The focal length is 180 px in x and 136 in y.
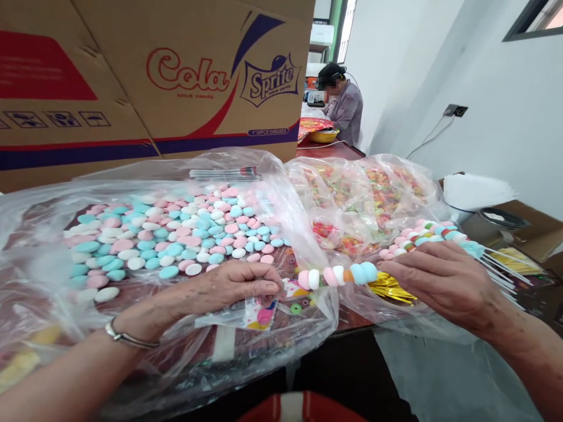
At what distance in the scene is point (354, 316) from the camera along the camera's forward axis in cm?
27.4

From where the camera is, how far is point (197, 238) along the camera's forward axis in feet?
1.23

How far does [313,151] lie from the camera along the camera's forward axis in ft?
3.20

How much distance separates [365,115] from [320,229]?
7.465ft

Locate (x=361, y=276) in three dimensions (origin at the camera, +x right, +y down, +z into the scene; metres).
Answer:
(0.088, 0.095, 0.191)

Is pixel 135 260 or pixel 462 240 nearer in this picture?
pixel 462 240

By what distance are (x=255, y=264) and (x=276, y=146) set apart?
55.7cm

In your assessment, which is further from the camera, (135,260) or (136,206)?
(136,206)

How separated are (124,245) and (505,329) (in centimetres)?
52.2

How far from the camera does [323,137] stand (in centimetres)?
99.7

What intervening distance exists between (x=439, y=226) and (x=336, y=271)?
283mm

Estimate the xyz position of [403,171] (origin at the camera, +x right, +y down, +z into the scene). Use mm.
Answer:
(396, -169, 542)

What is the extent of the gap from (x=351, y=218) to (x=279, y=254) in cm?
18.6

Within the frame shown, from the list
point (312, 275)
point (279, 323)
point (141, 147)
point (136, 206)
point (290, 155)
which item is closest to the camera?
point (312, 275)

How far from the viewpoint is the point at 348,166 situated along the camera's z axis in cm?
53.2

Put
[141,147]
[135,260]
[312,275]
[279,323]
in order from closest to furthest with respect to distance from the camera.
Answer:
1. [312,275]
2. [279,323]
3. [135,260]
4. [141,147]

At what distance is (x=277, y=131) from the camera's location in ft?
1.91

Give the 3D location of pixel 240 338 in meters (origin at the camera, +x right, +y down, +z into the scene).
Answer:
(-0.053, 0.232, 0.267)

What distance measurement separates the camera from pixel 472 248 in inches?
11.94

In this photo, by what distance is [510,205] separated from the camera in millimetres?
551

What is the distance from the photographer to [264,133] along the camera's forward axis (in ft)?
1.85

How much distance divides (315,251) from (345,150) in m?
0.91

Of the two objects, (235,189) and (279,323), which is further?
(235,189)
